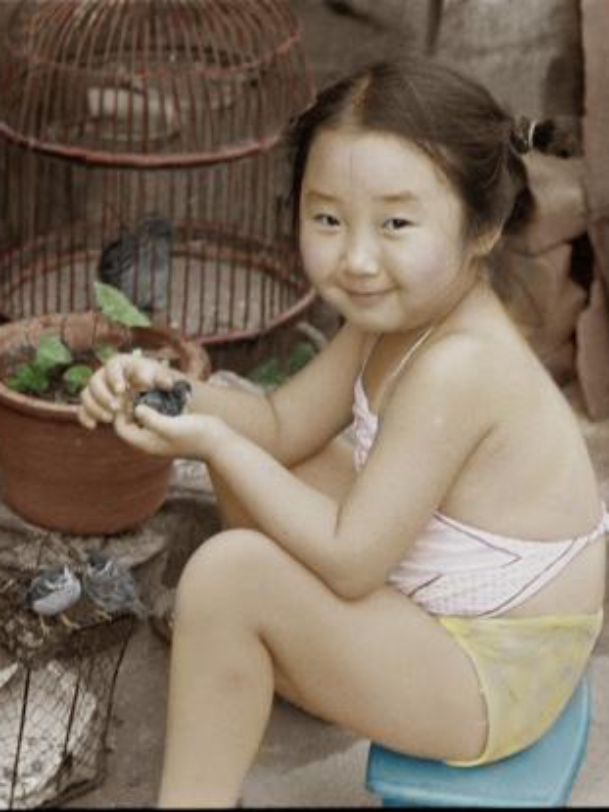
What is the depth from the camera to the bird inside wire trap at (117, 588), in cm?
322.1
